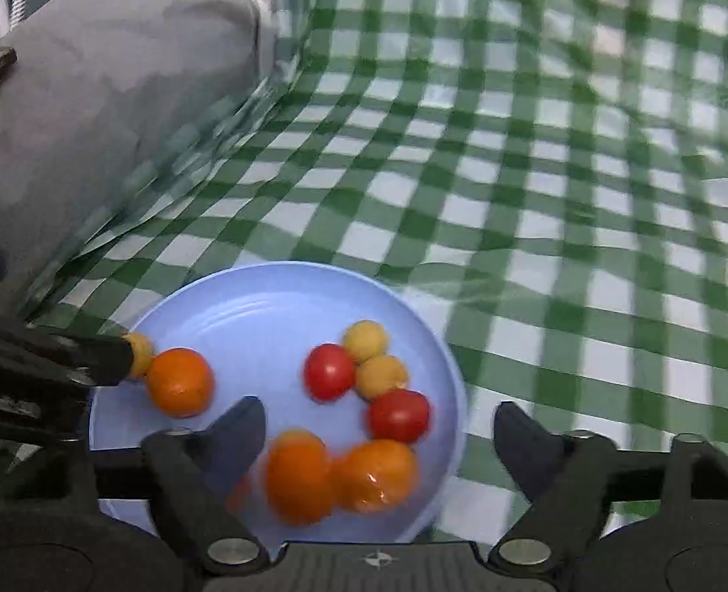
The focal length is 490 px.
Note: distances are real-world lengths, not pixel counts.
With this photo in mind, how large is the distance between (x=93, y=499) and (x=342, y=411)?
200 millimetres

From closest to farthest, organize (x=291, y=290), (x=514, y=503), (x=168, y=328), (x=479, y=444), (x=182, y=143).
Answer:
(x=514, y=503), (x=479, y=444), (x=168, y=328), (x=291, y=290), (x=182, y=143)

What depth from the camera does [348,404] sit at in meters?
0.27

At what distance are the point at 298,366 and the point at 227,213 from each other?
15.4cm

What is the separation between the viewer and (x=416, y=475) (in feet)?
0.73

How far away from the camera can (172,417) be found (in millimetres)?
255

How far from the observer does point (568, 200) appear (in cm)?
38.4

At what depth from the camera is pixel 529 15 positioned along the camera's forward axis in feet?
1.47

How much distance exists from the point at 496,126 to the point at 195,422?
387 mm

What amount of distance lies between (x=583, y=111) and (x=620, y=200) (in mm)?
121

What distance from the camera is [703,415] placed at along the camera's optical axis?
0.25 meters

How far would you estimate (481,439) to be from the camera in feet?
0.83

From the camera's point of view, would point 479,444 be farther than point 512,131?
No

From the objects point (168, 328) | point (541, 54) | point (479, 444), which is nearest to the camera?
point (479, 444)

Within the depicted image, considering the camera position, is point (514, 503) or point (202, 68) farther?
point (202, 68)

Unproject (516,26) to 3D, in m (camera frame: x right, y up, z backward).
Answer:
(0.160, 0.288, -0.456)

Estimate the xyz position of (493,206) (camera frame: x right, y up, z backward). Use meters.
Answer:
(0.103, 0.072, -0.383)

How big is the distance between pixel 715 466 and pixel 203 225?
14.00 inches

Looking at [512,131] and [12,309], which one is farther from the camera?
[512,131]

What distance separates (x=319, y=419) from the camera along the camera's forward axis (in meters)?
0.26

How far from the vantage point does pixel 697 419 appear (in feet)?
0.81

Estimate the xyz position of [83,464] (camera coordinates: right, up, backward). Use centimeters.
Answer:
(-5.2, -3.1, -7.7)

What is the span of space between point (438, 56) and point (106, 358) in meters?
0.47
